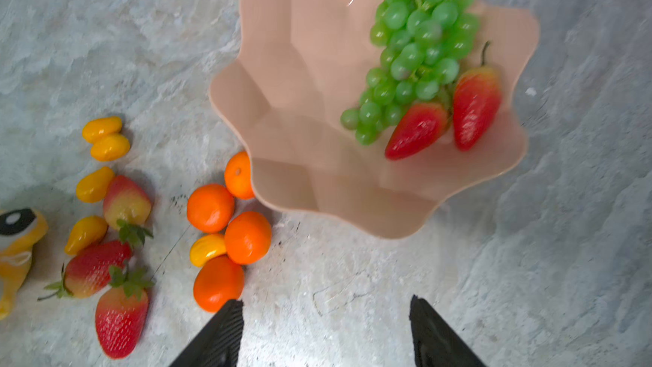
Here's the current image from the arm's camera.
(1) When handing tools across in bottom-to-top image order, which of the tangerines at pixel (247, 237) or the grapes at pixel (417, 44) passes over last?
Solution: the grapes
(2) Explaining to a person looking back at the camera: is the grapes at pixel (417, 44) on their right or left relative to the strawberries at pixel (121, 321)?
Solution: left
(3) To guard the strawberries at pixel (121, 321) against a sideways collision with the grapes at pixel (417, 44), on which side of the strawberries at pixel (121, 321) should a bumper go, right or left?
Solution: right
